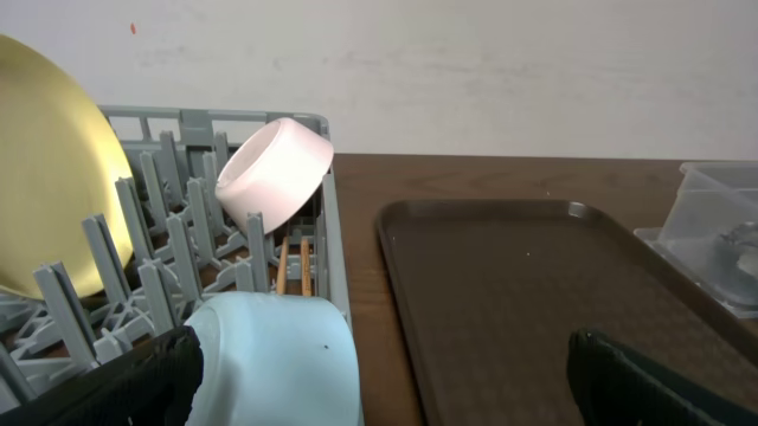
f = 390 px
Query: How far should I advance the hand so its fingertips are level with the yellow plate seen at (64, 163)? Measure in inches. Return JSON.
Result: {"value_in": 8.5}
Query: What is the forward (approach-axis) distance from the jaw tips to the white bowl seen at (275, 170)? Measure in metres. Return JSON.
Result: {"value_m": 0.226}
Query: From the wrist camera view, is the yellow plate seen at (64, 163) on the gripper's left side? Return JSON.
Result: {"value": true}
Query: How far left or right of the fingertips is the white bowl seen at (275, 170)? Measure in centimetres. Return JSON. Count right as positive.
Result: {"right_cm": -8.7}
